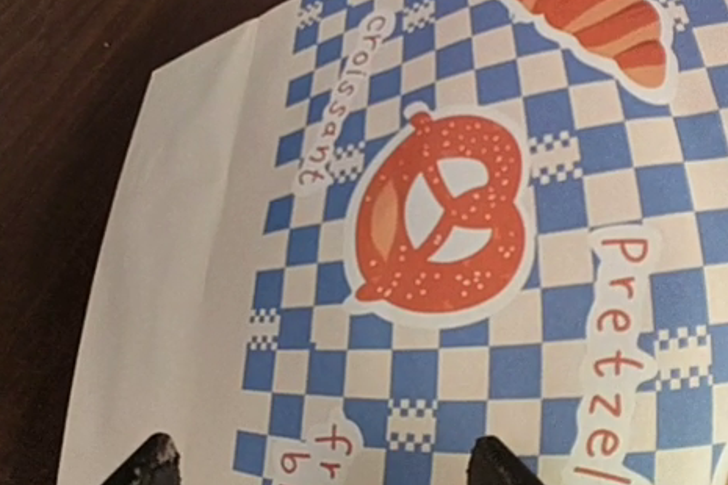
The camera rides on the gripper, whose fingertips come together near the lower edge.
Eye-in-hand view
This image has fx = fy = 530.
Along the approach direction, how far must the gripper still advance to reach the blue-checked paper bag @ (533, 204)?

~3.9cm

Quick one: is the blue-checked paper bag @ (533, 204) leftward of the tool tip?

no

